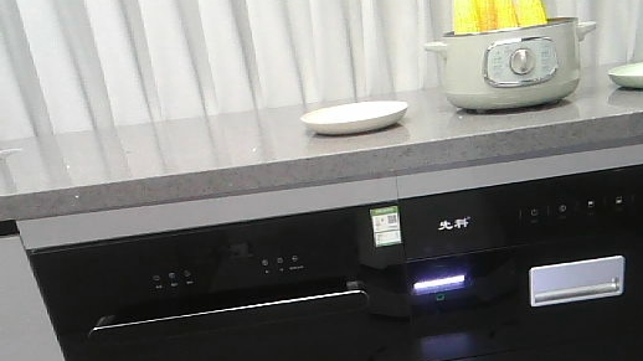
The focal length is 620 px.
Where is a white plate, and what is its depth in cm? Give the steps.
Pixel: (379, 112)
Edge pixels: (306, 124), (405, 110)
Size in pixels = sqrt((405 - 306)^2 + (124 - 110)^2) = 100 px
True size ≈ 17.0 cm
Depth = focal length * true size / size in pixels = 620 * 17.0 / 100 = 105.4 cm
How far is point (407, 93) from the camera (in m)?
1.495
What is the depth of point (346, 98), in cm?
153.3
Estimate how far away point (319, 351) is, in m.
1.079
